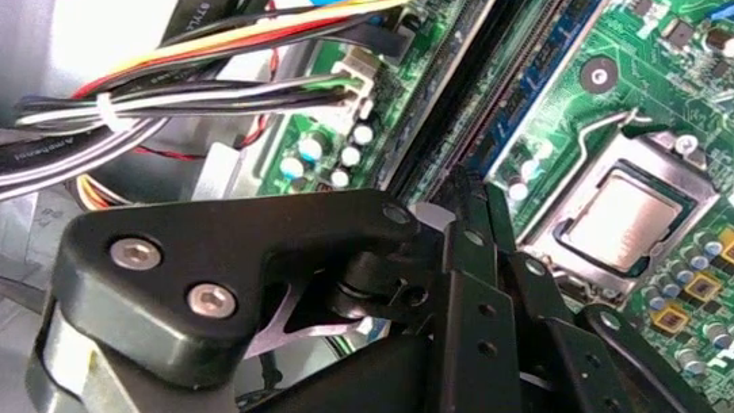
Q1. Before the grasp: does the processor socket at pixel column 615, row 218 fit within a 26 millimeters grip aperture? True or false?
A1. false

